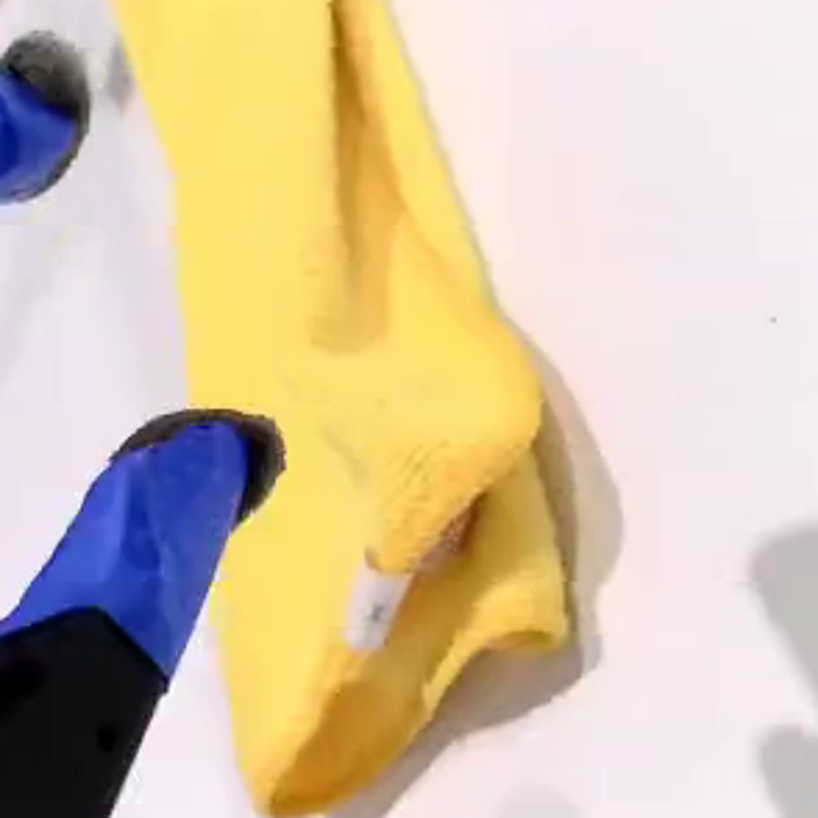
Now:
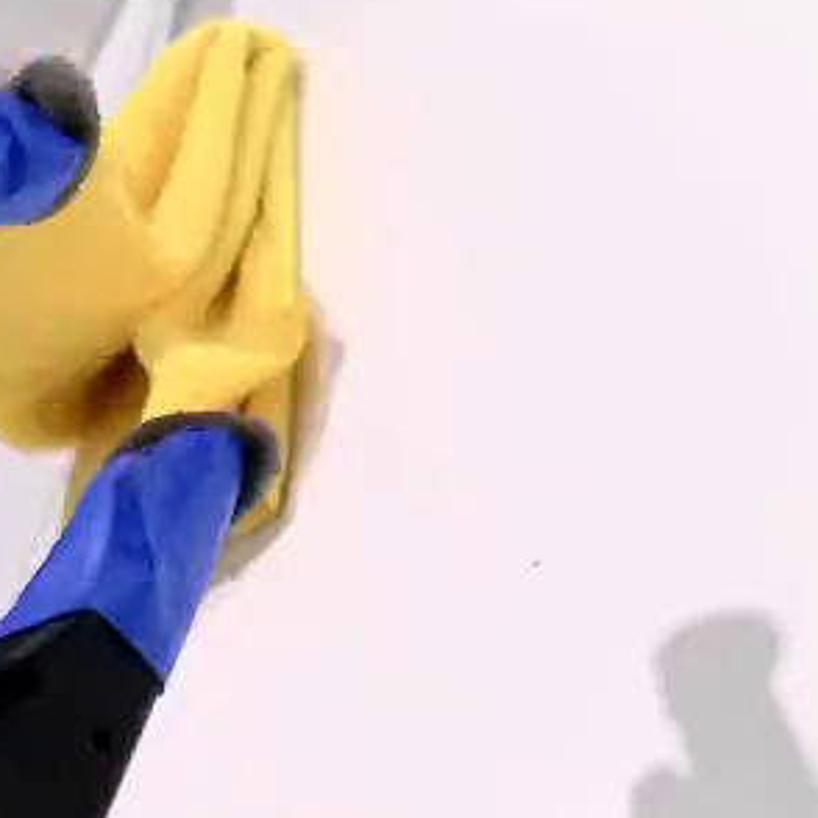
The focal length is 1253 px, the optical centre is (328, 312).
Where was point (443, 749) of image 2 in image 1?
[677, 509]
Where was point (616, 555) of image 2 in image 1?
out of view
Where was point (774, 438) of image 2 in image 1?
out of view
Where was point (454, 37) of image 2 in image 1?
out of view
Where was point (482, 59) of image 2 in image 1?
out of view
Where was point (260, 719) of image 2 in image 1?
hidden
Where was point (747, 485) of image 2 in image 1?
out of view
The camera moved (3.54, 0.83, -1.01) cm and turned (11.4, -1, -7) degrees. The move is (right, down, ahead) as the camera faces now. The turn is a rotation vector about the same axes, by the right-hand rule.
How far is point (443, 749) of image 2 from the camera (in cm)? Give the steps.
Same point in image 1: (677, 509)
Lens distortion: small
With the camera's turn undone = (677, 509) rotated by (-11.4, 1, 7) degrees = (677, 824)
Parallax in x = 677 - 443 = 234 px
Pixels from centre = 677 - 328 = 349 px
Depth = (focal length · move right - pixels from centre · move ahead) / parallax = (1253 · 3.54 - 349 · (-1.01)) / 234 = (4435.62 - (-352.49)) / 234 = 4788.11 / 234 = 20.5 cm
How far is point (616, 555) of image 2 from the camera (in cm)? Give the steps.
Same point in image 1: out of view, so can't triangulate
Depth by eye ≈ 18.8 cm
